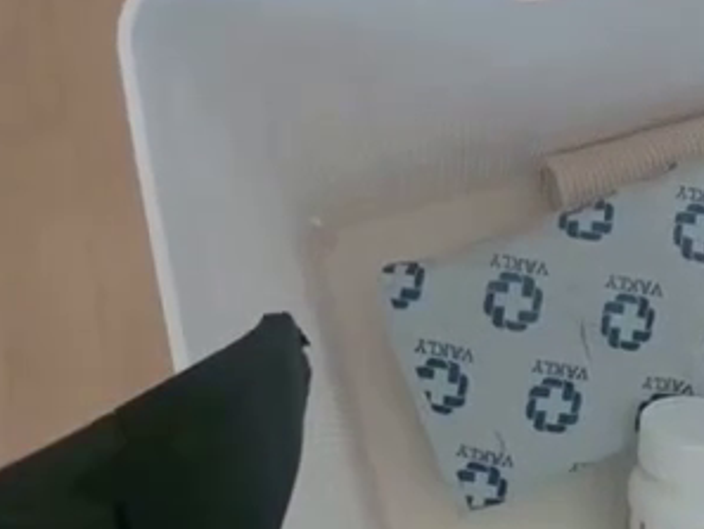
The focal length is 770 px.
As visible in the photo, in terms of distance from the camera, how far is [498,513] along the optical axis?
1.148 feet

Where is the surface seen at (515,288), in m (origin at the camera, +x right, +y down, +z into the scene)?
(0.069, 0.010, 0.318)

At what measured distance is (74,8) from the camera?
0.43 meters

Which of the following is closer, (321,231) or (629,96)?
(629,96)

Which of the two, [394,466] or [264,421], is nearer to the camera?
[264,421]

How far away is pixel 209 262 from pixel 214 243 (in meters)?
0.01

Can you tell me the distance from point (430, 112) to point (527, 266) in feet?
0.25

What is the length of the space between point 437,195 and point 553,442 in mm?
131

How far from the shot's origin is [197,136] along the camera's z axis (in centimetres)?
22.2

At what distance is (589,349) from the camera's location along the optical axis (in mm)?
317

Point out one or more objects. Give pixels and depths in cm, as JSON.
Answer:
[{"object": "white pill bottle", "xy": [686, 525], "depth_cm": 28.8}, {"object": "flat grey packet", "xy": [617, 330], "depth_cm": 31.5}]

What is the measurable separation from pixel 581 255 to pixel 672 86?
0.288 feet

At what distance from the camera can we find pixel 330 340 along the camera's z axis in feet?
1.25

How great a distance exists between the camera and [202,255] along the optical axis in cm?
20.3

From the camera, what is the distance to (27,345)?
397mm

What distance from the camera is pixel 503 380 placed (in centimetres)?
32.1

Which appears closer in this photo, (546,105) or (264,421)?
(264,421)

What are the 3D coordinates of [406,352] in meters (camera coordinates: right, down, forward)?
(0.024, 0.036, 0.323)
